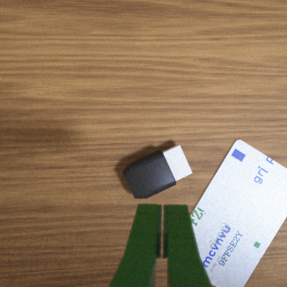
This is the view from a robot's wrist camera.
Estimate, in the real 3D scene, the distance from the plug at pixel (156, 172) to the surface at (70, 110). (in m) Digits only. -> 0.061
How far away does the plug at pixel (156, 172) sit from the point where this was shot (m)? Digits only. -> 0.170
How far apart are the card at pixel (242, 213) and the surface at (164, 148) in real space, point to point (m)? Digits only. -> 0.064
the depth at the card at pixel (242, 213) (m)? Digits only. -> 0.185
